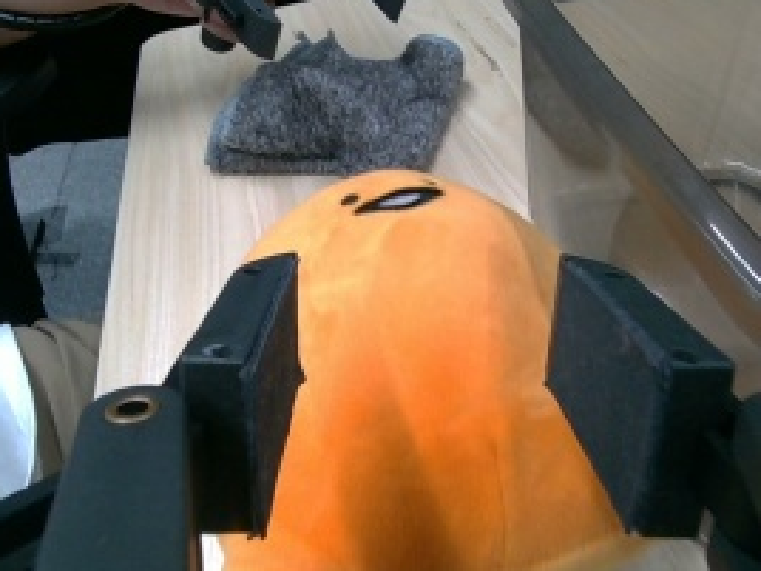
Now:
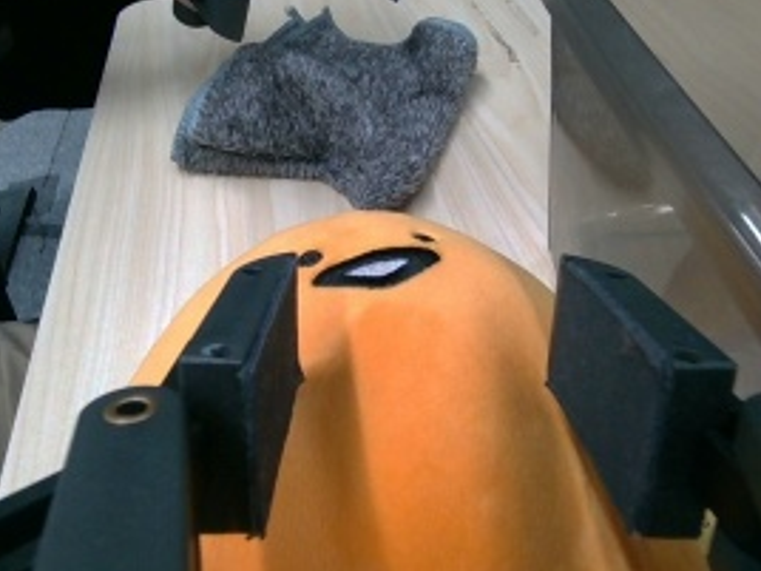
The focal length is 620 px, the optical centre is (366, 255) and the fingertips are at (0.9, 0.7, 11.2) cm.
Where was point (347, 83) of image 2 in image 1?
[355, 91]
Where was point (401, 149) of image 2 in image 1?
[404, 142]
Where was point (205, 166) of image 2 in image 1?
[235, 167]
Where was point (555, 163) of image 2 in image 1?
[530, 150]
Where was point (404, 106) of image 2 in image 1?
[403, 109]
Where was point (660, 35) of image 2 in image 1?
[603, 39]
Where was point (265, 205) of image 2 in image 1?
[289, 197]
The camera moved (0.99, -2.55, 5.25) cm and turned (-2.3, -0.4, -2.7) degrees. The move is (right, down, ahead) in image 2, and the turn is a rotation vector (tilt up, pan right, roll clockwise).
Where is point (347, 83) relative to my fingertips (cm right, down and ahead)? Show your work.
In image 1: (355, 91)
Lens distortion: small
With the camera's turn undone = (355, 91) rotated by (2.3, 0.4, 2.7) degrees = (368, 64)
Disparity in x = 368 - 347 = 21 px
Pixels from centre = 368 - 366 = 2 px
Depth = (focal length × move right - pixels from centre × move ahead) / disparity = (620 × 0.99 - 2 × 5.25) / 21 = (613.8 - 10.5) / 21 = 603.3 / 21 = 28.7 cm
Right of the camera = (x - centre x) × depth / focal length = (347 - 366) × 28.7 / 620 = -0.9 cm
Down from the camera = (y - centre y) × depth / focal length = (83 - 255) × 28.7 / 620 = -8.0 cm
Offset = (right, down, depth) - fingertips = (-0.9, -8.0, 28.7) - (0.9, 0.7, 11.2) = (-1.8, -8.7, 17.5) cm
Between the fingers? no
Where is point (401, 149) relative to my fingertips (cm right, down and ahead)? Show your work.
In image 1: (404, 142)
Lens distortion: small
With the camera's turn undone = (404, 142) rotated by (2.3, 0.4, 2.7) degrees = (415, 118)
Disparity in y = 118 - 149 = -31 px
Pixels from centre = 118 - 255 = -137 px
Depth = (focal length × move down - pixels from centre × move ahead) / disparity = (620 × (-2.55) - (-137) × 5.25) / (-31) = (-1581 - (-719.25)) / (-31) = -861.75 / (-31) = 27.8 cm
Right of the camera = (x - centre x) × depth / focal length = (401 - 366) × 27.8 / 620 = 1.6 cm
Down from the camera = (y - centre y) × depth / focal length = (149 - 255) × 27.8 / 620 = -4.8 cm
Offset = (right, down, depth) - fingertips = (1.6, -4.8, 27.8) - (0.9, 0.7, 11.2) = (0.7, -5.5, 16.6) cm
Between the fingers? no
